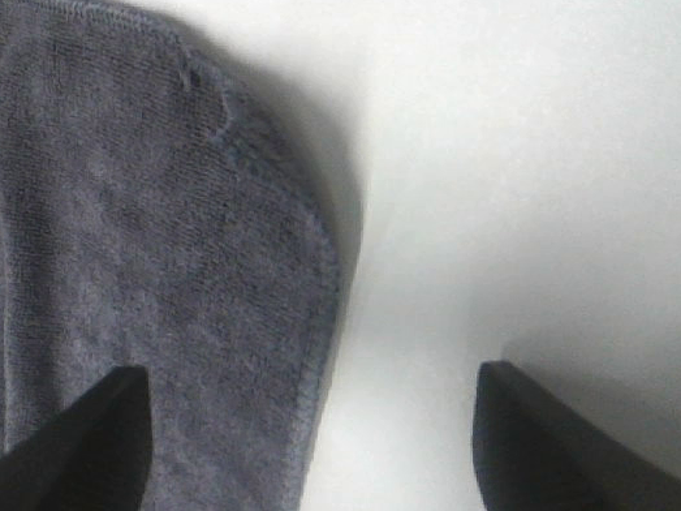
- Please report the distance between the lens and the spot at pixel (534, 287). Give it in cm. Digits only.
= 12.5
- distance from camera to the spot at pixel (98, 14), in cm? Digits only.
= 17.2
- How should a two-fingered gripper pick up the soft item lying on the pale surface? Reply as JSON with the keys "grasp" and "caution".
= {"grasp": "pinch a fold or an edge between the two fingers and lift", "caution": "it is limp and will change shape when lifted"}
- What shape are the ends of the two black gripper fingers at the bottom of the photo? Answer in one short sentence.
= The ends of the fingers are rounded.
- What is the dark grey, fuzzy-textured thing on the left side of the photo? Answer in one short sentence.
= It is a piece of cloth that looks like a towel.
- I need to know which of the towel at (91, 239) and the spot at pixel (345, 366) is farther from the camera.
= towel at (91, 239)
